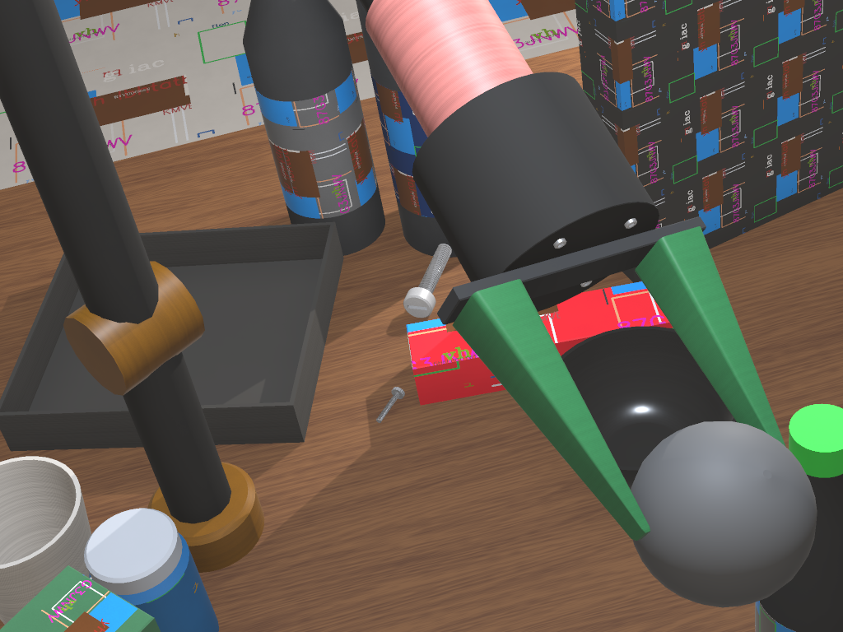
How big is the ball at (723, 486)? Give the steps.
Physical span ≈ 6.5 cm
Edge pixels: (720, 421), (729, 606)
Apparent span = √((729 − 720)² + (606 − 421)²) = 185 px
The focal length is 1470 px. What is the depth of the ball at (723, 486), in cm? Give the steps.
Distance = focal length × physical span / apparent span = 1470 × 6.5 / 185 = 51.6 cm
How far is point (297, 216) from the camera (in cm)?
116.5
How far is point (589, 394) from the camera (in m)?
0.99
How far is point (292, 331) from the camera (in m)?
1.12
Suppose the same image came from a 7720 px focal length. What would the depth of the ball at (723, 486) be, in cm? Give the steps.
Distance = focal length × physical span / apparent span = 7720 × 6.5 / 185 = 271.2 cm
